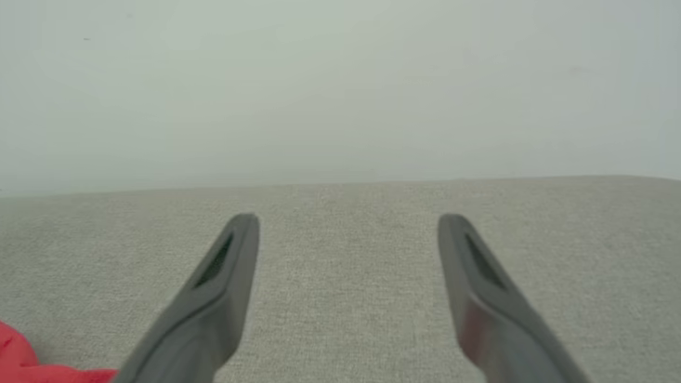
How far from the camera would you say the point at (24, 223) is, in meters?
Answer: 0.497 m.
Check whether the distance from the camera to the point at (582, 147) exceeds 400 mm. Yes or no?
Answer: Yes.
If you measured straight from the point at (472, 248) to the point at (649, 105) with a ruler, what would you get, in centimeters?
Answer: 63.3 cm.
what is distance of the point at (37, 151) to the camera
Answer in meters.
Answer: 0.737 m.
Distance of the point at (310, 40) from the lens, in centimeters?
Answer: 60.1 cm.
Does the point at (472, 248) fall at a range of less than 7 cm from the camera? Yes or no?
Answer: No.
